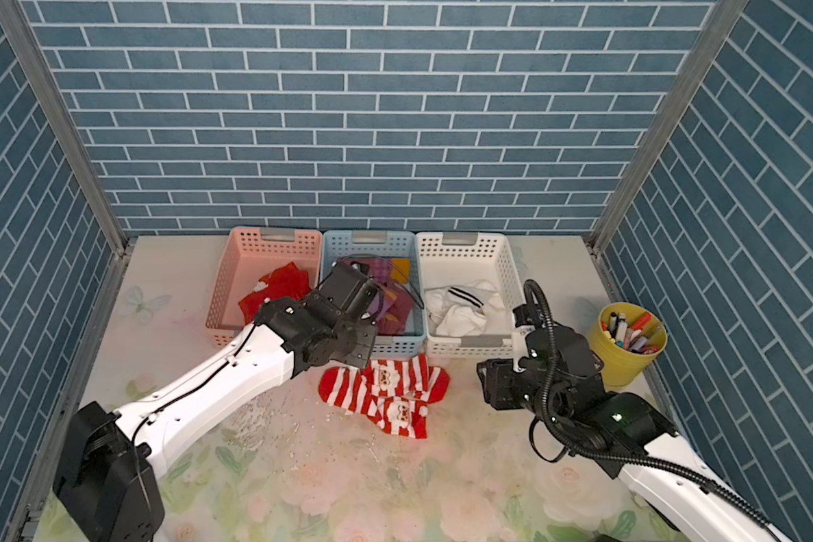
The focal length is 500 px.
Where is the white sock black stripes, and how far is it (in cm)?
(464, 314), 100.5 cm
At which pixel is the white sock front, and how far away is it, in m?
(479, 294), 1.073 m
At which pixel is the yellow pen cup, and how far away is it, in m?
(629, 337), 0.924 m
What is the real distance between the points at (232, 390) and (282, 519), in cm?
43.8
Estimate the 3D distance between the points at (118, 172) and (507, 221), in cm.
91.3
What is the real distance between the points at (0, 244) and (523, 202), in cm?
106.1
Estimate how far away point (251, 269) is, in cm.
117.2
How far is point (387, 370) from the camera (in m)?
1.002
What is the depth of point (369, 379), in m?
0.984
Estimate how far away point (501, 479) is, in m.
0.877
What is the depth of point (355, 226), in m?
1.236
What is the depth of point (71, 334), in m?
1.067
